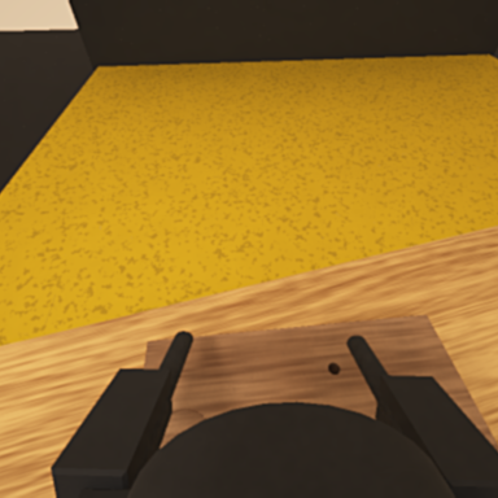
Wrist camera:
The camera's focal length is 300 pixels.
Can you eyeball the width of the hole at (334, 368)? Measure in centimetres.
0.7
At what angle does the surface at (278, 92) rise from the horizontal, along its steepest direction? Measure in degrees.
0
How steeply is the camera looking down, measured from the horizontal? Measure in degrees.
49
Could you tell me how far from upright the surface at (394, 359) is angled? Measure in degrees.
90
